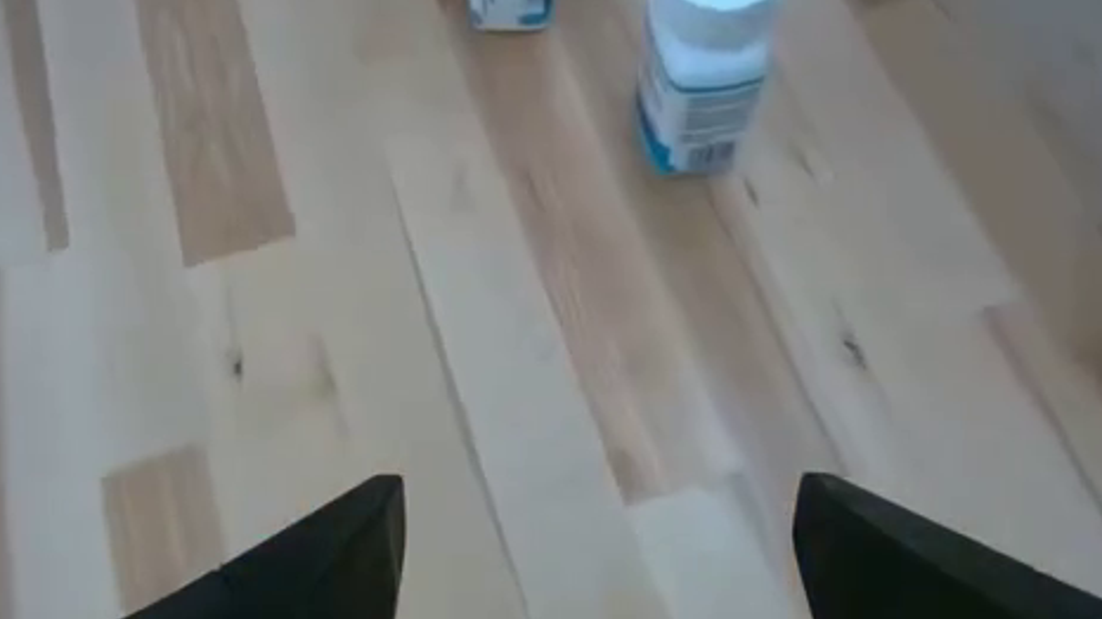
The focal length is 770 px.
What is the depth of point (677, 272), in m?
0.30
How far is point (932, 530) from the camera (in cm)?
8.7
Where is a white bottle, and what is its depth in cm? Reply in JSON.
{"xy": [720, 31], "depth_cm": 24.9}
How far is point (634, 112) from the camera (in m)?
0.33
